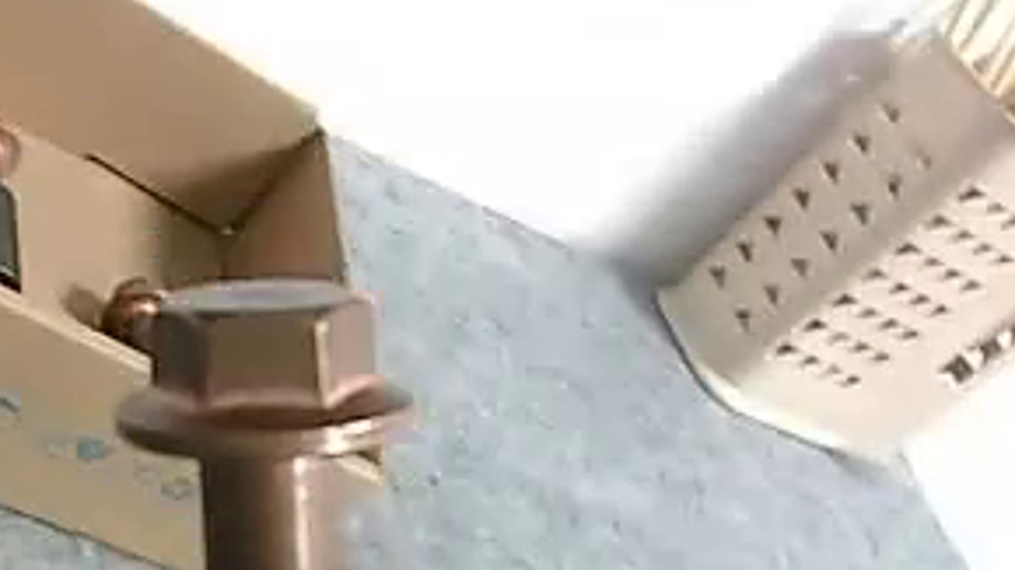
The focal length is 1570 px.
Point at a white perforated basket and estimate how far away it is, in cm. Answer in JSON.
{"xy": [922, 243], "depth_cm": 60.8}
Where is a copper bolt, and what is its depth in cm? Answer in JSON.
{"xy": [267, 417], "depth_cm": 10.2}
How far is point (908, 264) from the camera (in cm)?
61.6
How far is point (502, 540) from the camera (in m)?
0.464
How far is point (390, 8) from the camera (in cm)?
54.2
